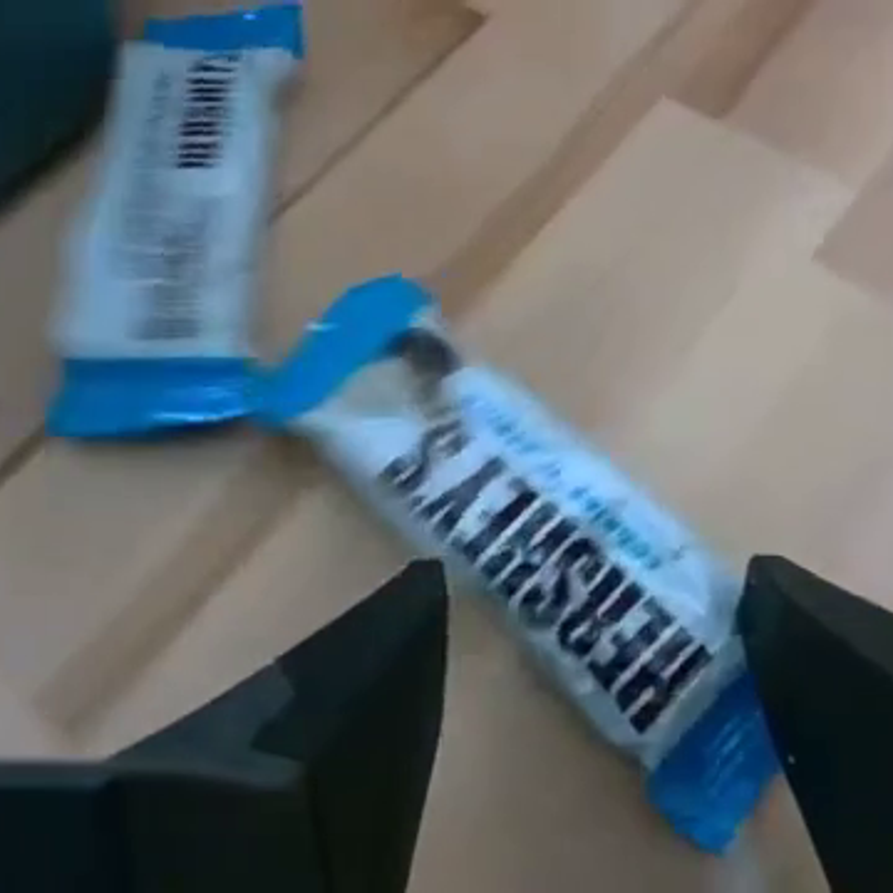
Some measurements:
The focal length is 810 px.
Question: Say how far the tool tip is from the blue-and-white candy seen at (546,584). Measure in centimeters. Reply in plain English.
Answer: Right now, the blue-and-white candy seen at (546,584) is 0.8 centimetres from the gripper tips.

